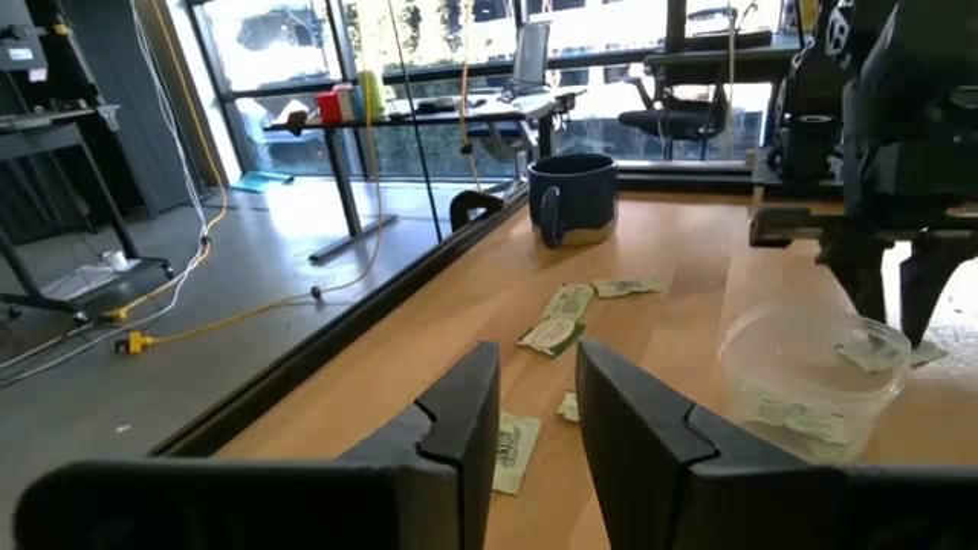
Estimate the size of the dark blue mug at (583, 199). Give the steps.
Physical size ≈ 10.2 cm
Endpoints: (530, 202), (617, 198)
Apparent size = √((617 − 530)² + (202 − 198)²) = 87 px
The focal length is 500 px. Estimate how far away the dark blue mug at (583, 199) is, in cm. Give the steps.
Distance = focal length × physical size / apparent size = 500 × 10.2 / 87 = 58.6 cm
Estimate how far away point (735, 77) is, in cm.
111.8
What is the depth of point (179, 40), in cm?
398.0
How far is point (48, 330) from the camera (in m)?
2.50
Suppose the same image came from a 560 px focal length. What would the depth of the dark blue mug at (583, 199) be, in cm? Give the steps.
Distance = focal length × physical size / apparent size = 560 × 10.2 / 87 = 65.7 cm
